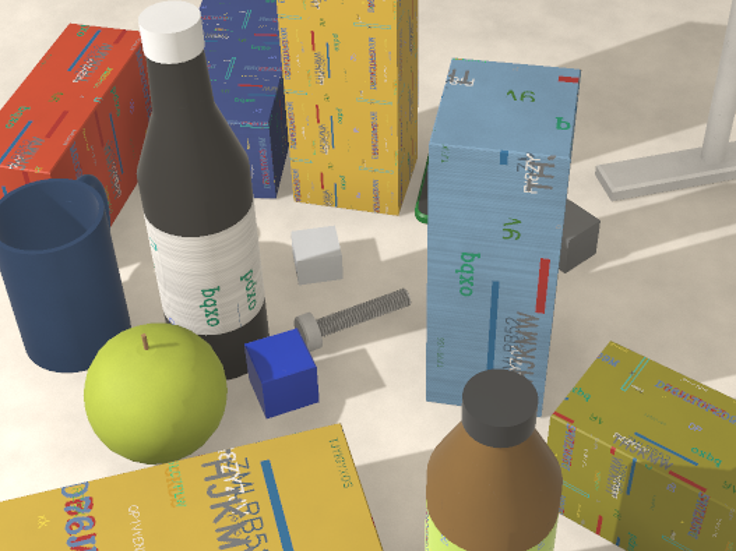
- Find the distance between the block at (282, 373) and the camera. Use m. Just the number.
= 0.664
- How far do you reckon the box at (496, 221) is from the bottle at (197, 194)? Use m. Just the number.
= 0.153
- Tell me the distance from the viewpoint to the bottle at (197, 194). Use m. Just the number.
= 0.607
